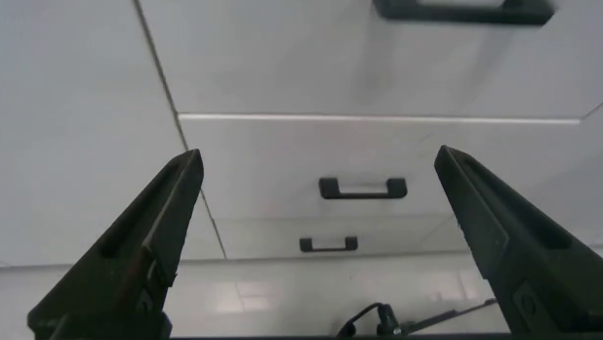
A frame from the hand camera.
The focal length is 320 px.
**Question:** The spot at pixel (323, 59) and the spot at pixel (11, 185): how much farther off is the second one?
**Answer:** 0.082 metres

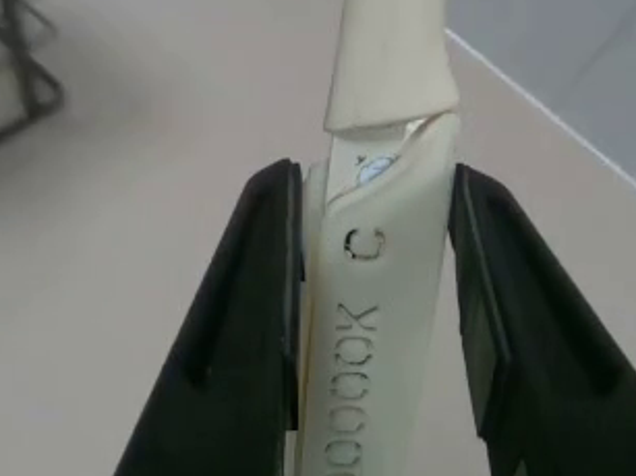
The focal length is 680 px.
**Question:** The spot at pixel (94, 249) and the spot at pixel (172, 40): how much farther off is the second one?
**Answer:** 0.099 metres

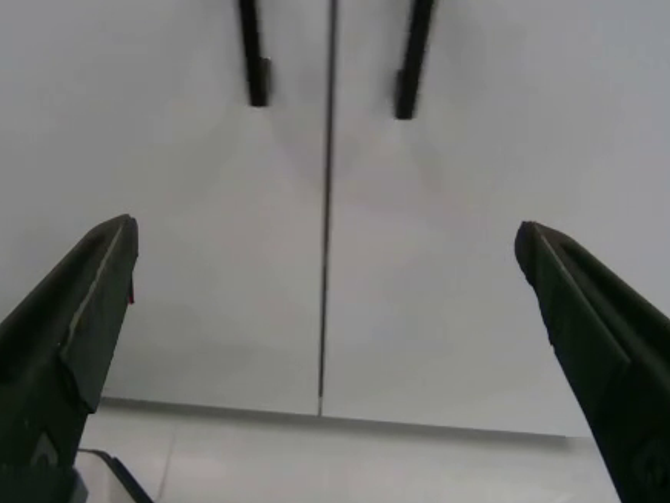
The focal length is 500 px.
**Question:** The spot at pixel (446, 37) and the spot at pixel (254, 137): how much farther off is the second one?
**Answer:** 0.052 metres

